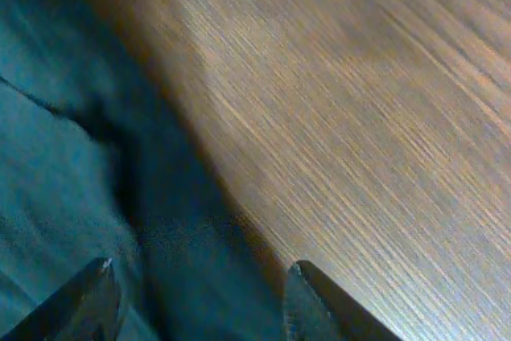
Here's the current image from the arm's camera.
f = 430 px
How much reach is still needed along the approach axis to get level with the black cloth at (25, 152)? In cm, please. 8.1cm forward.
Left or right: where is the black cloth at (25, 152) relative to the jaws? Left for the black cloth at (25, 152).
